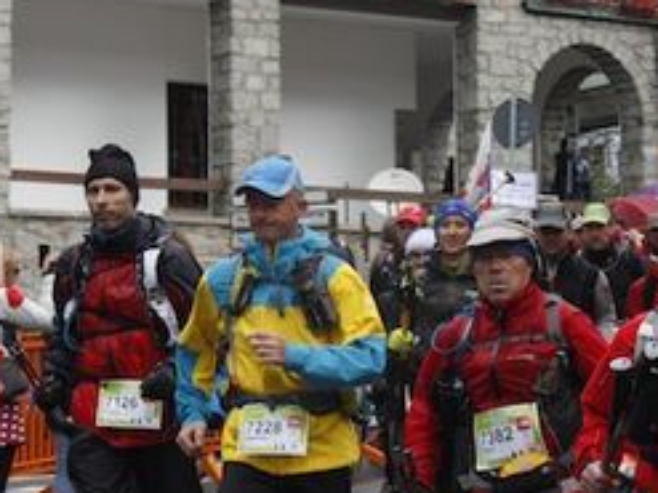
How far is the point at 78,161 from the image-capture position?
3197 cm

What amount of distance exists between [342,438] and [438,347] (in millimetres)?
502

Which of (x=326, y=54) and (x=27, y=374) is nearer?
(x=27, y=374)

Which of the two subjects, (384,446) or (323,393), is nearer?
(323,393)

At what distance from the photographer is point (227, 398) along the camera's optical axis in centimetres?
818

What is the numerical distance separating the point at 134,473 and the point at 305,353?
4.34 ft

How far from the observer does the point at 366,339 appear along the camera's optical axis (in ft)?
26.3

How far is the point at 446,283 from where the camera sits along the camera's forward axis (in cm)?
1128

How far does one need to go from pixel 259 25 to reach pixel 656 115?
676cm

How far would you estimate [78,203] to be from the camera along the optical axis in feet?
102

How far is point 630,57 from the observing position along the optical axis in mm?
34208

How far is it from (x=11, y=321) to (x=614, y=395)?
6.41m

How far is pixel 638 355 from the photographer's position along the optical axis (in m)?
6.45

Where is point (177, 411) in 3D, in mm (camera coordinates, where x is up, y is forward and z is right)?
(-603, 8740, -553)

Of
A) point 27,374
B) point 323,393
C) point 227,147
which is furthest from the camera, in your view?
point 227,147

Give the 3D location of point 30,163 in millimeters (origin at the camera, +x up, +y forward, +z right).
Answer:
(1083, 31457, -3904)

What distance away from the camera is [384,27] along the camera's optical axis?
114 ft

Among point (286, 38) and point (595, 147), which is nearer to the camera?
point (286, 38)

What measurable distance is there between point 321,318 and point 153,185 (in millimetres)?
22889

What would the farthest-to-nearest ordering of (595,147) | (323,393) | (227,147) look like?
(595,147), (227,147), (323,393)

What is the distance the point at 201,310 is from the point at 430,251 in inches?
133

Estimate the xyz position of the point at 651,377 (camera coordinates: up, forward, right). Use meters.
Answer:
(-0.36, 6.45, 0.88)

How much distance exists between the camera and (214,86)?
103 feet
